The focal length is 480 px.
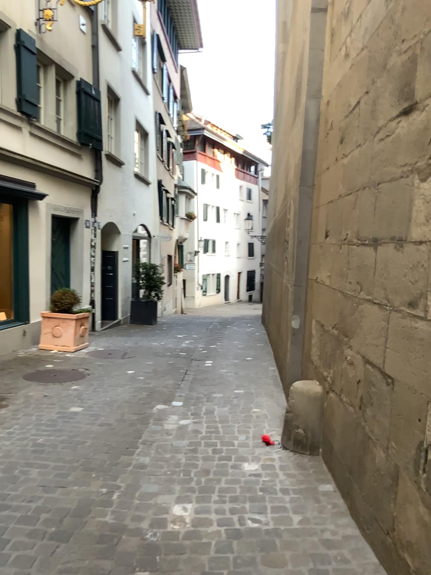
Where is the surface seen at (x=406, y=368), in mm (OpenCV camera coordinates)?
(780, 355, 1936)

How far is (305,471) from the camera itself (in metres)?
3.01

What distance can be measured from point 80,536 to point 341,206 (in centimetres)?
241

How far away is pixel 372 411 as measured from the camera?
228 centimetres

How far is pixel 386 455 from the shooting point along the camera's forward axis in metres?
2.08

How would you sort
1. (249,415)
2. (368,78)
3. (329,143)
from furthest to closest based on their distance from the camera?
(249,415), (329,143), (368,78)

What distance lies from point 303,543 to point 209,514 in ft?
1.68

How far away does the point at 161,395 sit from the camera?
4.68m

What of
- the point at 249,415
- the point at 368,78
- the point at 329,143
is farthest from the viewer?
the point at 249,415

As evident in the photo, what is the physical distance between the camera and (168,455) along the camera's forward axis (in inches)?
127

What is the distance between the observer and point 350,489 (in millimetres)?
2484

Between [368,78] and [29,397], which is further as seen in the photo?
[29,397]

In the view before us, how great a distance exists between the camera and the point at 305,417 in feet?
11.1

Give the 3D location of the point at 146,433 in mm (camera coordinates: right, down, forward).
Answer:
(-523, 1159, 3623)

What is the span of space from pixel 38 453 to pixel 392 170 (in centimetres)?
277

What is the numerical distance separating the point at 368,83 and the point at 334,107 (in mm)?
922

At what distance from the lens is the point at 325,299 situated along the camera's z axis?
139 inches

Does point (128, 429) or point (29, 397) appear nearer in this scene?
point (128, 429)

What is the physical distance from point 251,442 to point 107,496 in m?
1.21

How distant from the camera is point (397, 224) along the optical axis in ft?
6.82

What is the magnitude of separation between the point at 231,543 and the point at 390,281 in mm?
1421

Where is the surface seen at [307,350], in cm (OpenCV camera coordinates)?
(80, 60, 410)
